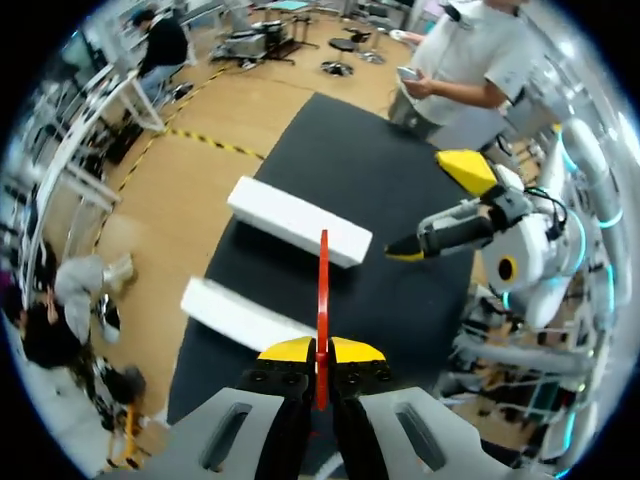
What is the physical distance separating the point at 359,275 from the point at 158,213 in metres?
1.449

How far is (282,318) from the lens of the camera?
0.409 metres

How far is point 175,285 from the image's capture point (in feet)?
3.536

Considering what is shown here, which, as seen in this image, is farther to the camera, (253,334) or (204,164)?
(204,164)

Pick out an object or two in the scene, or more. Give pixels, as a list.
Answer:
- thin red strap [323,289]

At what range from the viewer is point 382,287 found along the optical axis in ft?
1.608

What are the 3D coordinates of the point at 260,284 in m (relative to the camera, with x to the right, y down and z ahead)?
(-0.142, 0.082, 0.447)

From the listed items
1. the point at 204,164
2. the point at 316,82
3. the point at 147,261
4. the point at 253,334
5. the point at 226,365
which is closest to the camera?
the point at 253,334

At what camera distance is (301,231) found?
372 mm

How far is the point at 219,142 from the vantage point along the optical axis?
1318mm

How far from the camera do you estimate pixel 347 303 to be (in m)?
0.468

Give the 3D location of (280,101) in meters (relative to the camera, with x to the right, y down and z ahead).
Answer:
(-0.381, -1.252, 1.478)

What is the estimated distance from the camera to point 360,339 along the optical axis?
45.6 centimetres

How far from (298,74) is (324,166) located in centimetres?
188.4

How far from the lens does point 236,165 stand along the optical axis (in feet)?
4.262

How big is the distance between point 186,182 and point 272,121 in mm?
801

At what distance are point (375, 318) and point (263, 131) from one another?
150.7 centimetres

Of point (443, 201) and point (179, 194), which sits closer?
point (443, 201)
